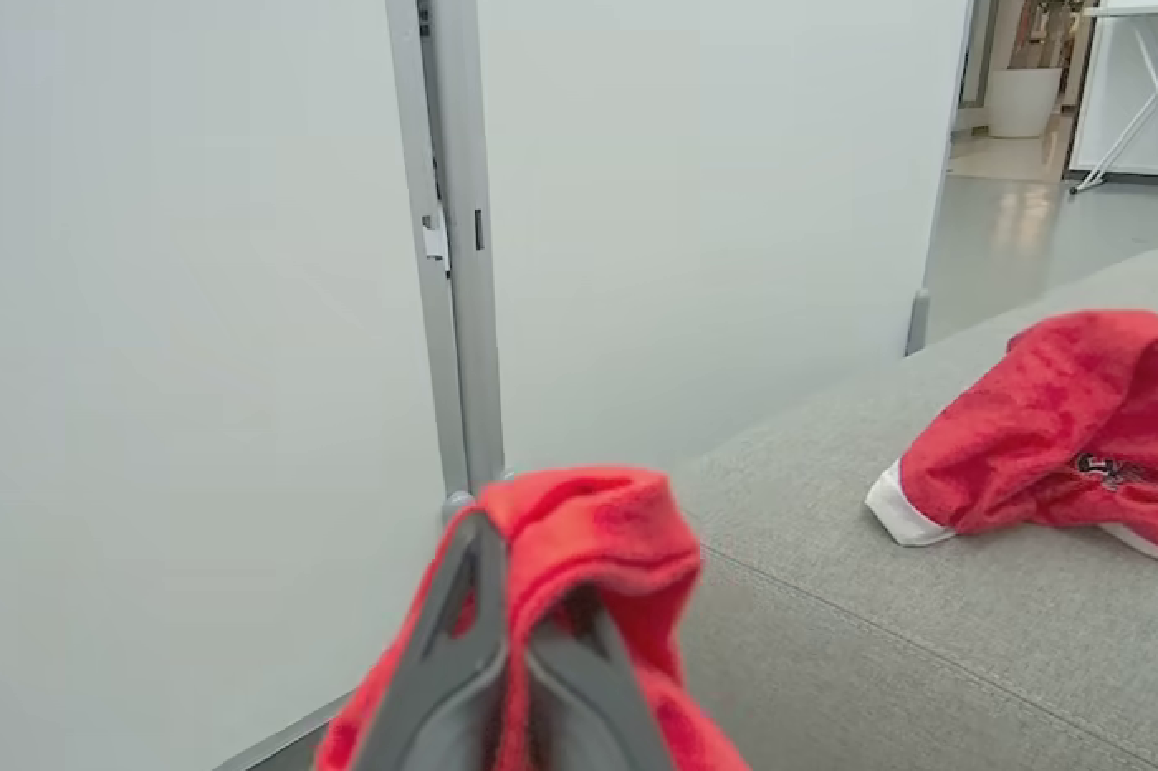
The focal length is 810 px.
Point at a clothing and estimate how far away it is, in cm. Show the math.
Position in the image: (1102, 434)
Endpoints: (1090, 525), (1104, 312)
Size in pixels = √((1104 - 1090)² + (525 - 312)²) = 213 px
Actual size ≈ 11.1 cm
Distance from the camera = focal length · actual size / size in pixels = 810 · 11.1 / 213 = 42.2 cm
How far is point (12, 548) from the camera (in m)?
0.541
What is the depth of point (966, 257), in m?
2.591
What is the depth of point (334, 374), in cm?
66.5
